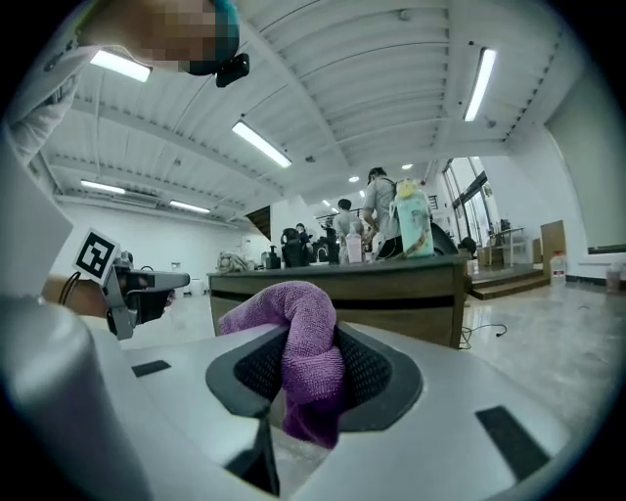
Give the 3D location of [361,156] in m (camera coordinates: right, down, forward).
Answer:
(0.984, -1.969, 2.711)

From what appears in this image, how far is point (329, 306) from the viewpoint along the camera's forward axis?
0.333ft

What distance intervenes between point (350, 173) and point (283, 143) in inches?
61.95

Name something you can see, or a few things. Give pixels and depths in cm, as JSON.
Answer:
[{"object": "purple cloth", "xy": [303, 362], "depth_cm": 7.8}]

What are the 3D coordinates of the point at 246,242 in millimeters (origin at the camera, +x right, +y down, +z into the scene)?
(-2496, -316, 5247)

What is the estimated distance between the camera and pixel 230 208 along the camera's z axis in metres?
4.213

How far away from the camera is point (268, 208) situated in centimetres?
450.2

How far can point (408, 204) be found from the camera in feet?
1.051

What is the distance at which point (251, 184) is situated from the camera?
11.311 feet

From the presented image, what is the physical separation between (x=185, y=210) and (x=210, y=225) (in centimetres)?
105.0

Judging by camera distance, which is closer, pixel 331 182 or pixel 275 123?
pixel 275 123

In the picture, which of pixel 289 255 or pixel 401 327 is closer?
pixel 401 327

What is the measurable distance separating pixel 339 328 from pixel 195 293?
214.67 inches

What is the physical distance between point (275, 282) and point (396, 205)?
374 millimetres

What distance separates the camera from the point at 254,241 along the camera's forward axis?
5365 mm

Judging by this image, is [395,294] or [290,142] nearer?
[395,294]

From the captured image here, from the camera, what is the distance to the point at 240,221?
5.167 meters

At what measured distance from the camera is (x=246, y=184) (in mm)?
3406
